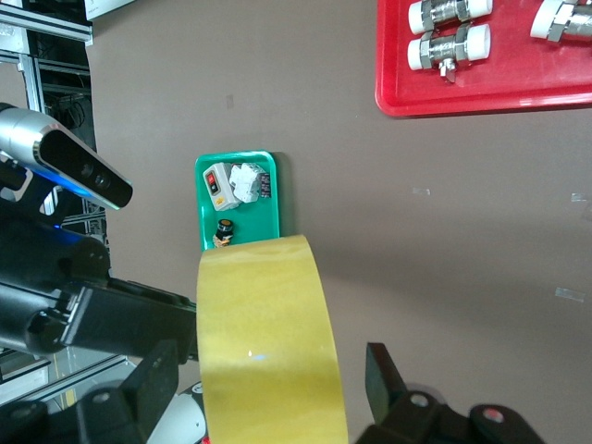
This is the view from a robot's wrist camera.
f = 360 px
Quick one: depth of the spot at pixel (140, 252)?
117.3 cm
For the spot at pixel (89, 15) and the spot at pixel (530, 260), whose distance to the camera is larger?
The spot at pixel (89, 15)
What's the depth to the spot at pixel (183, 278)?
103.8 cm
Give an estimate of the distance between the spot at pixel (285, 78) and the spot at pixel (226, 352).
66.6 cm
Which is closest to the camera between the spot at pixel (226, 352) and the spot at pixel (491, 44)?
The spot at pixel (226, 352)
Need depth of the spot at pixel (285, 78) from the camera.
70.6 cm
